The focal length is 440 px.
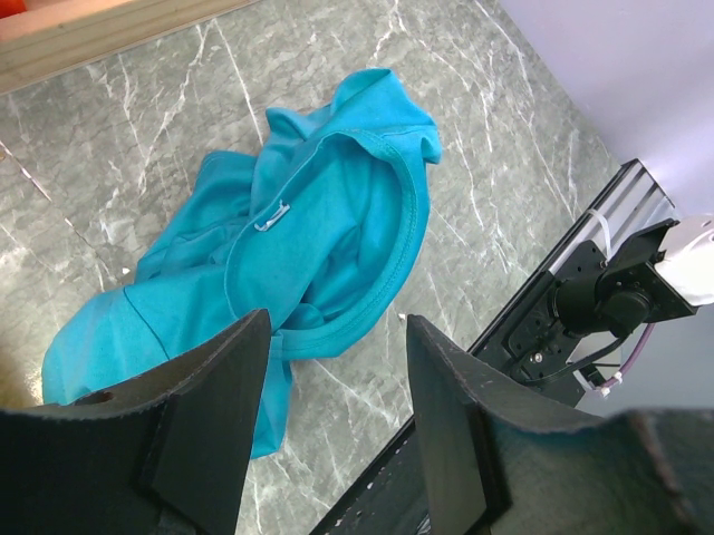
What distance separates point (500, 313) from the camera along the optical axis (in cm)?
47.6

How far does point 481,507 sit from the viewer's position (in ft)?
0.217

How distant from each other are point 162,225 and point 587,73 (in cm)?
58.5

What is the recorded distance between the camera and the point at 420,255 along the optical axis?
0.450 meters

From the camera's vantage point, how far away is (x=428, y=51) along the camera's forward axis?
0.524m

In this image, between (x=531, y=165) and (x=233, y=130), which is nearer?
(x=233, y=130)

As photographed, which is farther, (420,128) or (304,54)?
(304,54)

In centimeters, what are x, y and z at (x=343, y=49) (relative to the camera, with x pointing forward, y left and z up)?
(47.4, 1.4, 24.1)

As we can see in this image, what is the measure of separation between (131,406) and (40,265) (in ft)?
1.051

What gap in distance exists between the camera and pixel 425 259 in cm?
45.1

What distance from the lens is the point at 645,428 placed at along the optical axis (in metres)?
0.033

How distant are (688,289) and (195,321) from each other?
382 mm

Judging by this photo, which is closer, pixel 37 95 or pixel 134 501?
pixel 134 501

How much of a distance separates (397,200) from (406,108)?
7.4 cm

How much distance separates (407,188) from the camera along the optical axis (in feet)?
1.058

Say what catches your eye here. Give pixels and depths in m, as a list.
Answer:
- t-shirt (336,213): 0.311 m

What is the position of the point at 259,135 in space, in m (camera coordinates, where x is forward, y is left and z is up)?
(0.412, 0.091, 0.128)

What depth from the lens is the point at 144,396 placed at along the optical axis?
76 mm
